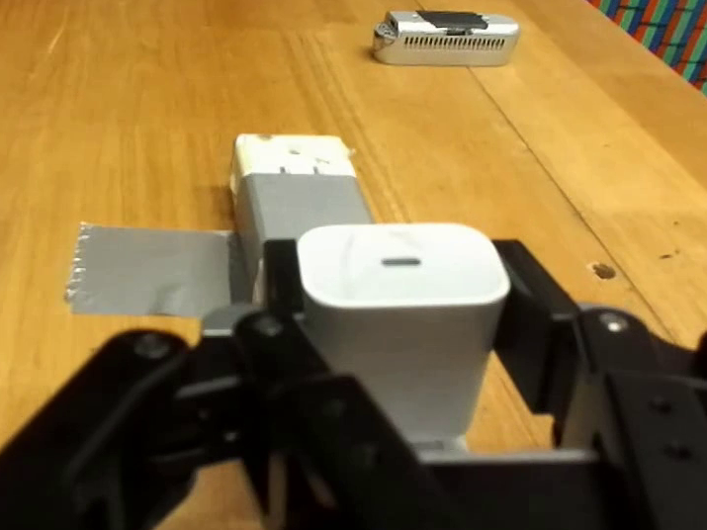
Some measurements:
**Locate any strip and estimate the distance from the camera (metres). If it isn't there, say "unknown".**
(295, 157), 0.27 m

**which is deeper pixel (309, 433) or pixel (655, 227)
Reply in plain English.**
Pixel (655, 227) is the farther one.

